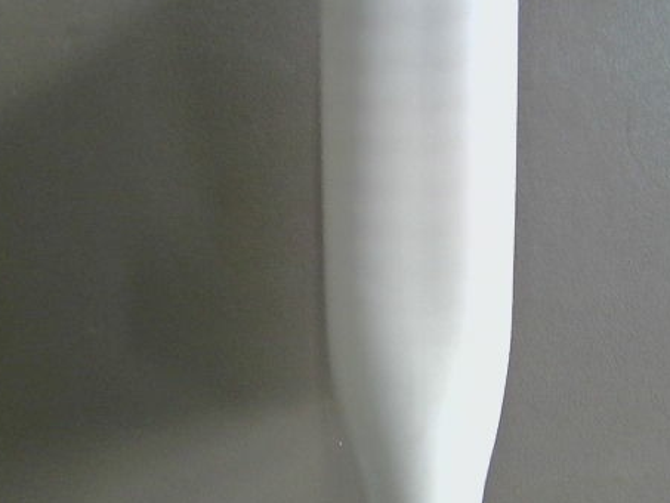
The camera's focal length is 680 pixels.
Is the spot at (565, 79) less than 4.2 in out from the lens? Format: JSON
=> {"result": false}
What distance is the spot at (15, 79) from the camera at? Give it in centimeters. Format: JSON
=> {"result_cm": 21}
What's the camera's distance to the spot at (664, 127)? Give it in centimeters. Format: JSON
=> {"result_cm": 20}
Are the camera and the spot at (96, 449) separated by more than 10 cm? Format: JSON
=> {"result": true}
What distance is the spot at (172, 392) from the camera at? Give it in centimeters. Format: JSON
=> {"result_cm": 22}
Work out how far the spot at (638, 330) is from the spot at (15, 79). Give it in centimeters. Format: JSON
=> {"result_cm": 21}
